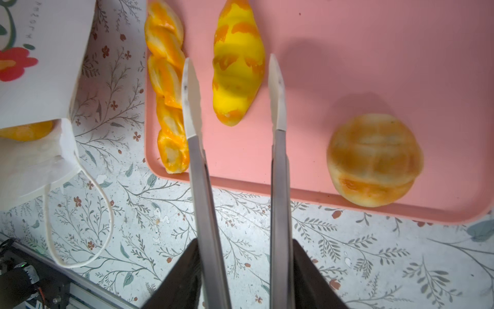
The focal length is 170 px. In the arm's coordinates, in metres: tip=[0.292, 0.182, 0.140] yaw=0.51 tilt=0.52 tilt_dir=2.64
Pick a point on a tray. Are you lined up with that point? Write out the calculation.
Tray: at (398, 58)
Where the gripper would land: (243, 248)
Offset right in the image ~ 0.125 m
Offset up in the image ~ 0.132 m
Image right, in the arm's axes = (cos(yaw), sin(yaw)) = (cos(0.51), sin(0.51)) = (0.873, 0.488)
Image up, in the arm's axes = (-sin(yaw), cos(yaw)) = (-0.488, 0.873)
Move = offset right * image right + offset up * image up = 0.125 * (0.873, 0.488) + 0.132 * (-0.488, 0.873) = (0.045, 0.176) m
Goal = tip + move = (0.292, 0.182) + (0.045, 0.176) = (0.337, 0.358) m
Distance to move = sqrt(0.045**2 + 0.176**2) = 0.182 m
Lined up (within 0.02 m)? 0.182 >= 0.02, so no
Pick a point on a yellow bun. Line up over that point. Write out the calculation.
Yellow bun: at (374, 152)
Where the gripper would land: (243, 248)
Offset right in the image ~ 0.090 m
Offset up in the image ~ 0.046 m
Image right, in the arm's axes = (cos(yaw), sin(yaw)) = (cos(0.51), sin(0.51)) = (0.873, 0.488)
Image up, in the arm's axes = (-sin(yaw), cos(yaw)) = (-0.488, 0.873)
Move = offset right * image right + offset up * image up = 0.090 * (0.873, 0.488) + 0.046 * (-0.488, 0.873) = (0.056, 0.084) m
Goal = tip + move = (0.292, 0.182) + (0.056, 0.084) = (0.348, 0.266) m
Distance to move = sqrt(0.056**2 + 0.084**2) = 0.101 m
Lined up before moving (within 0.02 m)? 0.101 >= 0.02, so no
